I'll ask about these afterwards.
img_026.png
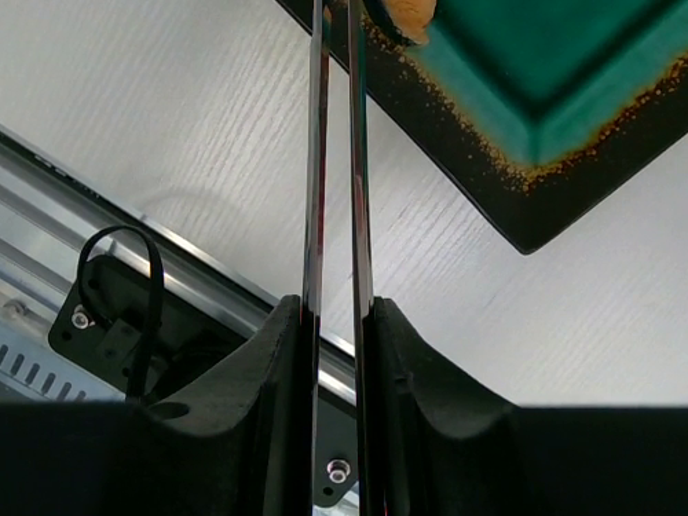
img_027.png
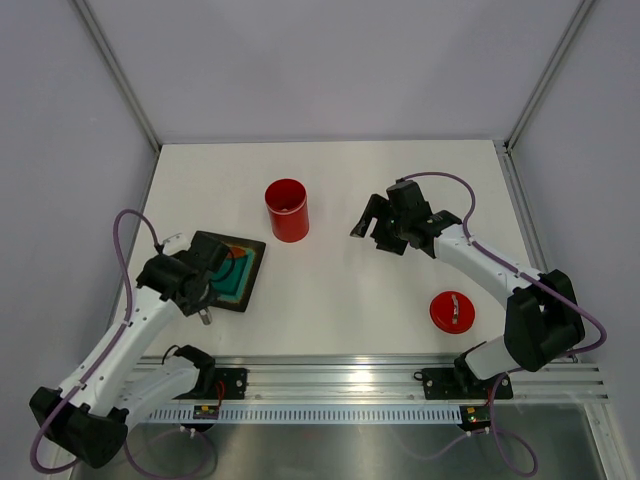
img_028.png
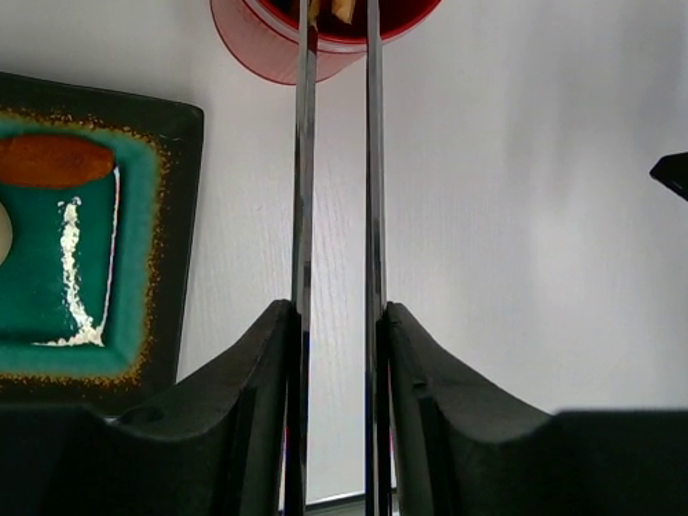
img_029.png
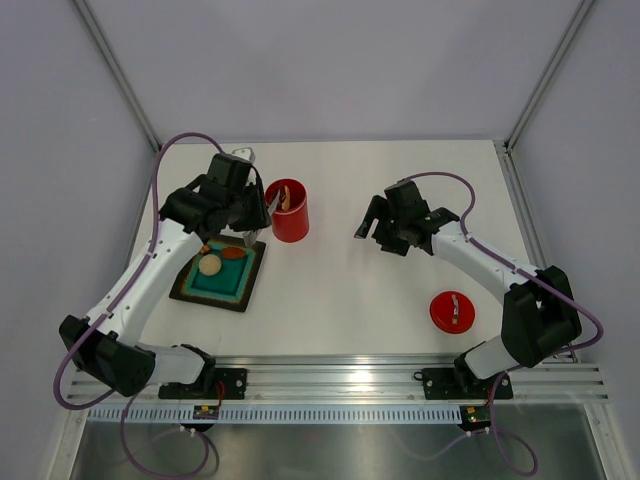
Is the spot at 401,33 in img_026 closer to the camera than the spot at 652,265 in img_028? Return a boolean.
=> true
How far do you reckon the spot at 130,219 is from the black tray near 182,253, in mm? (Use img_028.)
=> 39 mm
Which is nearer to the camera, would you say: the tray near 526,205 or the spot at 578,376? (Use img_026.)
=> the tray near 526,205
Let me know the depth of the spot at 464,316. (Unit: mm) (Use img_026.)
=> 291 mm
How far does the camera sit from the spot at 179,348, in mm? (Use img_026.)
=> 302 mm
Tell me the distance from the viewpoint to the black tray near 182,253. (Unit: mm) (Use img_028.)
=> 340 mm
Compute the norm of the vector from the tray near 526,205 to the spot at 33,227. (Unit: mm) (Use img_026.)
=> 258 mm
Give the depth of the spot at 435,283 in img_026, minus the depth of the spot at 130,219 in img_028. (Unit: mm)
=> -51 mm
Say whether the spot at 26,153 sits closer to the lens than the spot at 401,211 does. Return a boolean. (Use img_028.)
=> true
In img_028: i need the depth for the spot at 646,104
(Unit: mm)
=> 426 mm
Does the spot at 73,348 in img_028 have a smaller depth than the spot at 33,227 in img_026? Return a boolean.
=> false
